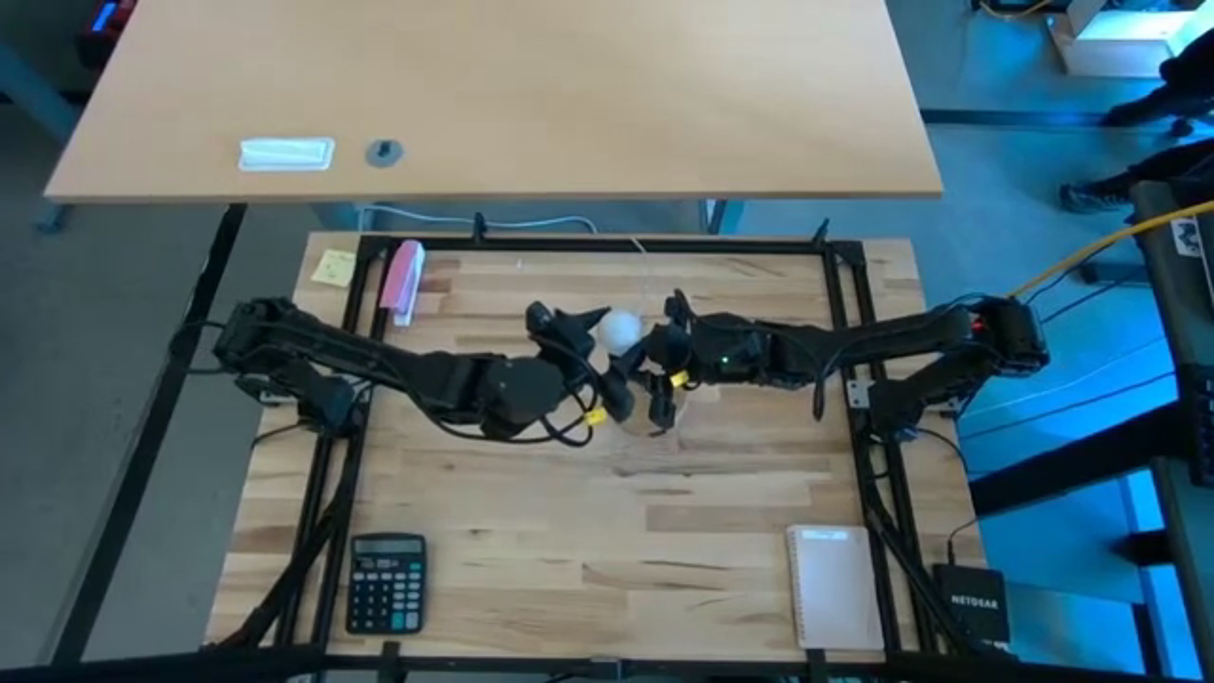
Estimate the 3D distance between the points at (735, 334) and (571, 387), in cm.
20.6
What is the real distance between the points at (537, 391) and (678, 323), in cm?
30.9
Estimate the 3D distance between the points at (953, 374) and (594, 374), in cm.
46.8
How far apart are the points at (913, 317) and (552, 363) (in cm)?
42.5
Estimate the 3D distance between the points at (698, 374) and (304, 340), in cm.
48.2
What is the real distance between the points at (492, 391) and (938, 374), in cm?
59.4
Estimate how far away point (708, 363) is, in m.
0.807
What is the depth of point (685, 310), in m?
0.875
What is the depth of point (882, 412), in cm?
91.0
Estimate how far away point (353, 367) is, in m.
0.658
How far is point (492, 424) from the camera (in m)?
0.699
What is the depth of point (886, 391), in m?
0.914
